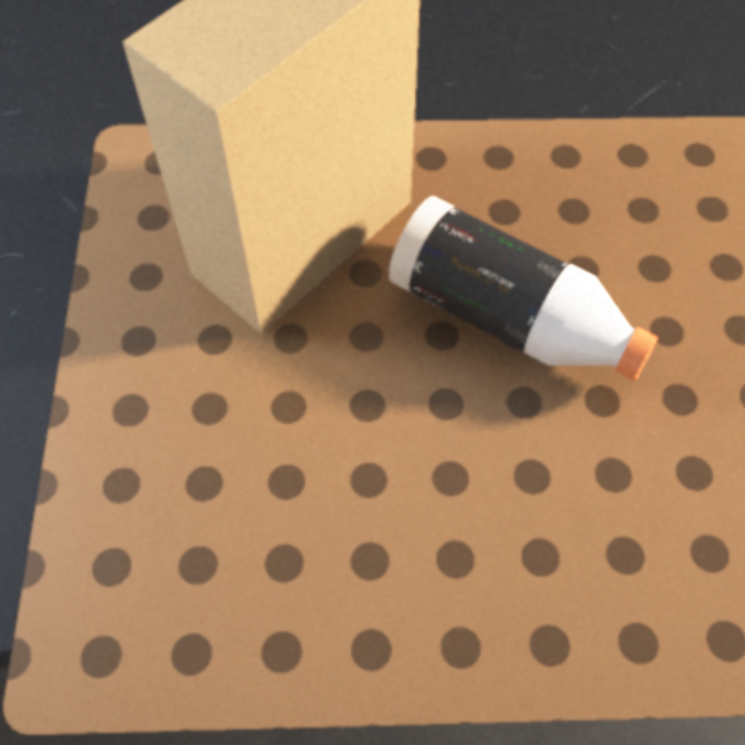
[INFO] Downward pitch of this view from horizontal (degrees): 63
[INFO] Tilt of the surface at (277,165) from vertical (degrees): 0
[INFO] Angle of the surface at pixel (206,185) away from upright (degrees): 0
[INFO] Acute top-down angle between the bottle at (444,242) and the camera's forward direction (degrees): 57
